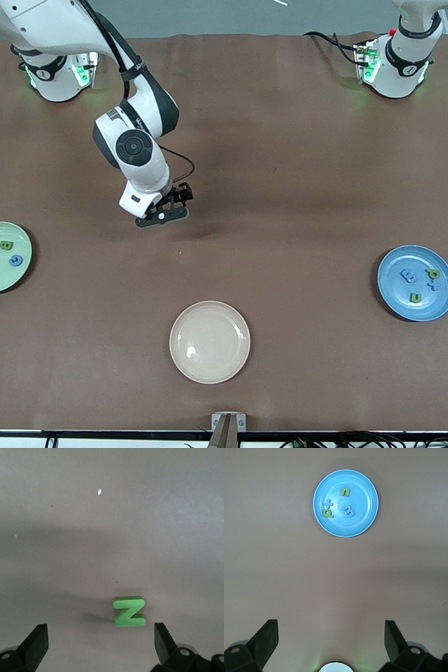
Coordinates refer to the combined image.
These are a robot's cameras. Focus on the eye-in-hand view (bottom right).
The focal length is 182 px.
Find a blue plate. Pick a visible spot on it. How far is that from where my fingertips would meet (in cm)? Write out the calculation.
Where the fingertips would meet: at (331, 630), depth ~ 16.4 cm
Blue plate: at (366, 499), depth ~ 56.2 cm
Forward = object depth - fingertip depth = 56.2 - 16.4 = 39.8 cm
Right of the fingertips ~ 8.3 cm
Down from the fingertips ~ -25.5 cm
Distance = sqrt(forward**2 + right**2 + down**2) = sqrt(39.8**2 + 8.3**2 + (-25.5)**2) = 48.0 cm
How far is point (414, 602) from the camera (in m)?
0.632
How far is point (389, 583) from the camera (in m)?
0.622
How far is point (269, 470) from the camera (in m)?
0.564
